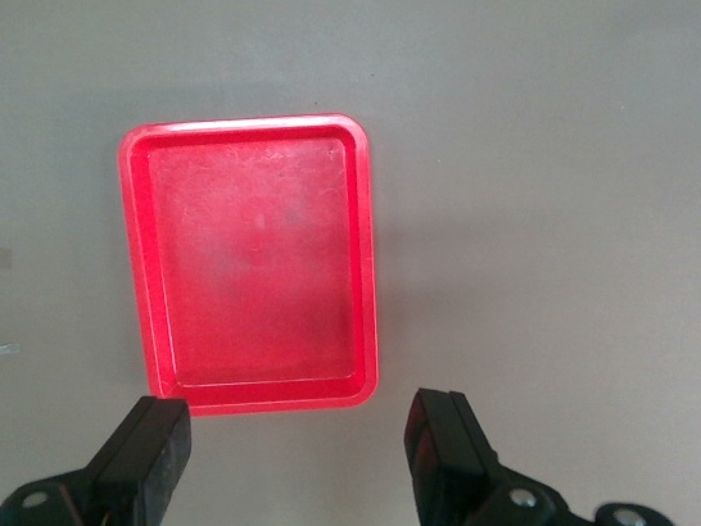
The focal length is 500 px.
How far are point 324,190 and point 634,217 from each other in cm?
36.2

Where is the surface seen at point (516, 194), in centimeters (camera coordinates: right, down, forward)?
(18.9, -7.9, 57.0)

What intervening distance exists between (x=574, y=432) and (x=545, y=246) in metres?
0.249

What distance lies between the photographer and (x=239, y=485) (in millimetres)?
638

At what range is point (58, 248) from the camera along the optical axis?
0.556 metres

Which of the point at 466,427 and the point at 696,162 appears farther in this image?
the point at 696,162

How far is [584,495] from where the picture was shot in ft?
2.190

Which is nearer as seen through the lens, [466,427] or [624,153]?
[466,427]

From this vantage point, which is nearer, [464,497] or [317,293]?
[464,497]

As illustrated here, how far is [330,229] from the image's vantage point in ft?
1.860

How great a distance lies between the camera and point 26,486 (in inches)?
5.59

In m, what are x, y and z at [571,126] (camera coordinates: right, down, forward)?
(0.247, -0.153, 0.555)

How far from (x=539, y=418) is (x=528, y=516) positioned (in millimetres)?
549

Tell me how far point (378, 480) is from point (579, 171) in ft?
1.483

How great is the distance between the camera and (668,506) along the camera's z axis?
67.7cm

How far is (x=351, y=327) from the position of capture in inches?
23.43

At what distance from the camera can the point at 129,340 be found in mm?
586

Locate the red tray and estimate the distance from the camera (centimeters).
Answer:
(249,398), 58.8 centimeters
